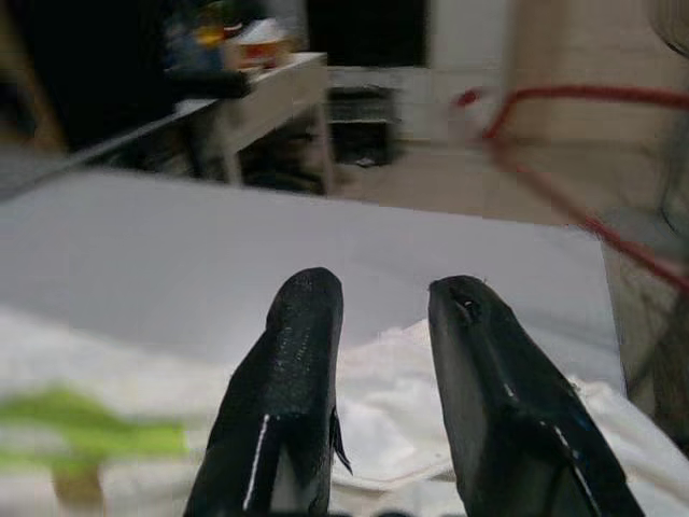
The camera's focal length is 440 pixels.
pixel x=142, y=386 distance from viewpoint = 25.9 cm.
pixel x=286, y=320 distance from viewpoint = 7.4 cm.
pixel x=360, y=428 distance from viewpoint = 23.5 cm.
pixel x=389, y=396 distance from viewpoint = 24.9 cm.
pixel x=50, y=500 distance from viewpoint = 22.5 cm.
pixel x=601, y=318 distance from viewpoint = 33.1 cm.
